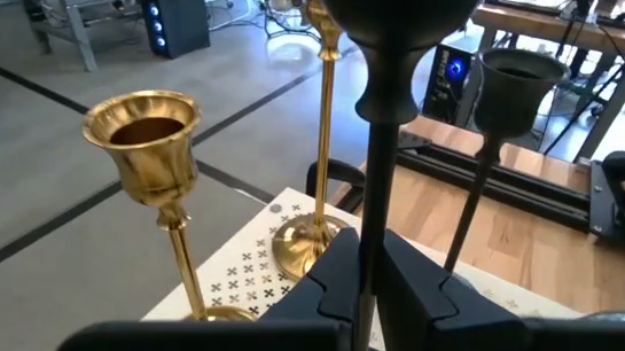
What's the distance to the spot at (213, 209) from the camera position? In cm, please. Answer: Its depth is about 174 cm.
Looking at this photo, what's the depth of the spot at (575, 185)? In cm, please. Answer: About 61 cm.
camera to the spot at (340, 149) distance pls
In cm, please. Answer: Roughly 216 cm from the viewpoint.
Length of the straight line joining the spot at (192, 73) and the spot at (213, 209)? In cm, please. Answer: roughly 153 cm
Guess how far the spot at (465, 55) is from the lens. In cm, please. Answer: Around 217 cm.
